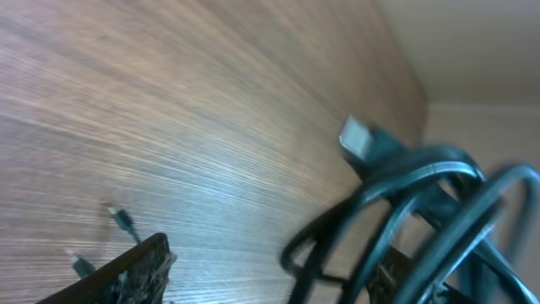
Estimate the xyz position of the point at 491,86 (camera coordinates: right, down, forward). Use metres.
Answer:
(0.560, -0.168, 0.686)

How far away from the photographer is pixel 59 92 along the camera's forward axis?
195 millimetres

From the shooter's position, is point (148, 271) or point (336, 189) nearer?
point (148, 271)

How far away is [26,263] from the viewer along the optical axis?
0.193 meters

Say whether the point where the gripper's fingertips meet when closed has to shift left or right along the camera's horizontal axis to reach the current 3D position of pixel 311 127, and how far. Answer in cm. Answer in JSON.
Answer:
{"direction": "right", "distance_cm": 6.4}

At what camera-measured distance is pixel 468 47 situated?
57.5 centimetres

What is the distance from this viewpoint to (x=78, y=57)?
0.200m

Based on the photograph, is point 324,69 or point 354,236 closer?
point 324,69

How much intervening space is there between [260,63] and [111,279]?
0.979 feet

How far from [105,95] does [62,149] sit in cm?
5.1

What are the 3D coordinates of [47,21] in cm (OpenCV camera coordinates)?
(-15.3, -9.0, 18.6)

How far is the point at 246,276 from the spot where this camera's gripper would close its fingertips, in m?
0.289

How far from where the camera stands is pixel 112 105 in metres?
0.220

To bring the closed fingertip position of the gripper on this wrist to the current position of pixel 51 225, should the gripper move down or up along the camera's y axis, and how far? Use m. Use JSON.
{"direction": "down", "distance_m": 0.020}

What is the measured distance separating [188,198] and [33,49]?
0.558 feet

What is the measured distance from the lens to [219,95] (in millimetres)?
293

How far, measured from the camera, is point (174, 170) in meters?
0.265

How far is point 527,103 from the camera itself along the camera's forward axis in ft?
2.354

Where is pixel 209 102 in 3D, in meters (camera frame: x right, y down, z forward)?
(-0.063, -0.052, 0.284)

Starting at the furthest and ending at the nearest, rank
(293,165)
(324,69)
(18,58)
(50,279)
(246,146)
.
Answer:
1. (324,69)
2. (293,165)
3. (246,146)
4. (50,279)
5. (18,58)

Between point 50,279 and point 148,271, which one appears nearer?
point 148,271

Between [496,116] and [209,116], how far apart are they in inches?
33.12

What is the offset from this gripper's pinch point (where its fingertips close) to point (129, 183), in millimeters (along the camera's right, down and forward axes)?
(-121, -7, 141)

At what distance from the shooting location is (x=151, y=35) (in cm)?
23.5

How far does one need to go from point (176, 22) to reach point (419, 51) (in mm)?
587

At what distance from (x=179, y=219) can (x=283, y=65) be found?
22.7 centimetres

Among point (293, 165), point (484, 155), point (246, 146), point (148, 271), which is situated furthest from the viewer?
point (484, 155)
